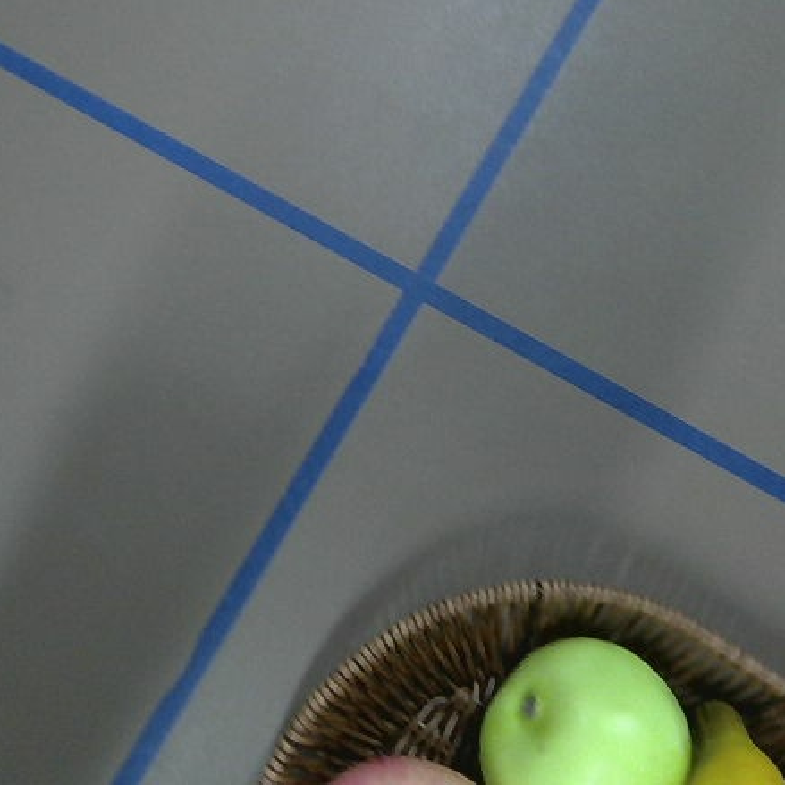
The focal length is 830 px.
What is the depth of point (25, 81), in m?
0.38
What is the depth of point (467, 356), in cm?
36.8
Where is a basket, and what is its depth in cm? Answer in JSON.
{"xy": [408, 696], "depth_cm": 33.5}
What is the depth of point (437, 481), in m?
0.36
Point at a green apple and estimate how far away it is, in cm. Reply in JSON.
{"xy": [583, 714], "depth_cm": 28.6}
